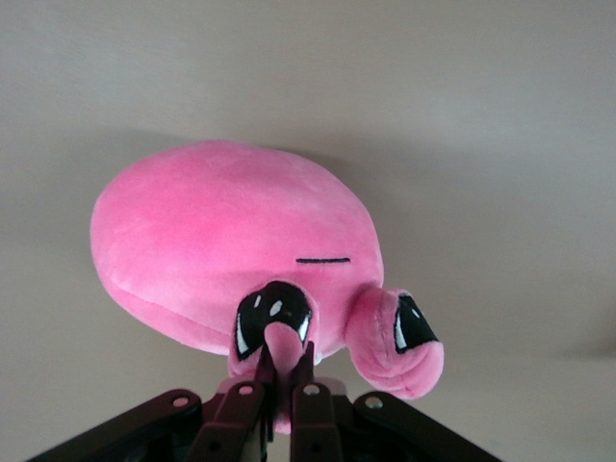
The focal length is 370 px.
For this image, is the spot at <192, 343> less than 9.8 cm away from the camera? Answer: Nope.
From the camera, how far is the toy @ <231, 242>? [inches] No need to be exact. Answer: 8 in.
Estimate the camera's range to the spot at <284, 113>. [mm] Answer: 332 mm.
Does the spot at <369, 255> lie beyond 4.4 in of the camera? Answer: Yep.
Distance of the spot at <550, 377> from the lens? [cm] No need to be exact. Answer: 48 cm.
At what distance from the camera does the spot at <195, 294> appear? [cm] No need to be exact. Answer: 19 cm.
